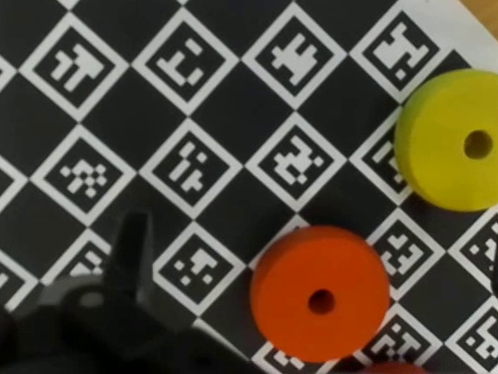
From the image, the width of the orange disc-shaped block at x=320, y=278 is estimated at 36 mm.
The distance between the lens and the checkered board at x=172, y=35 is 162 mm.
